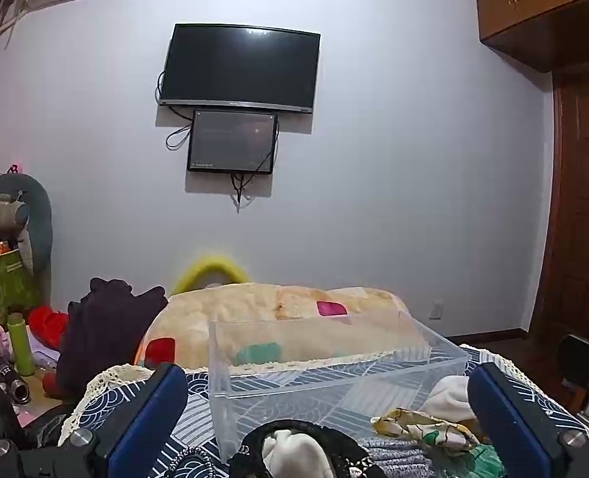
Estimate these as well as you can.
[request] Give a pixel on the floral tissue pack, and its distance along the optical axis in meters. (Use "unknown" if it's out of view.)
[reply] unknown
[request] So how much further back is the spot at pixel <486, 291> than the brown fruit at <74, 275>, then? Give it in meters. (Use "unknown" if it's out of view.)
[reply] unknown
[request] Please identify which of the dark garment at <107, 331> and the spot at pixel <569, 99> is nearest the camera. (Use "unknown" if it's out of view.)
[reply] dark garment at <107, 331>
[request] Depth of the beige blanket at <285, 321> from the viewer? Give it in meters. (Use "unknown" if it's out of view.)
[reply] 0.41
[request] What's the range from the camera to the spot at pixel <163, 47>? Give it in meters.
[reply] 1.43
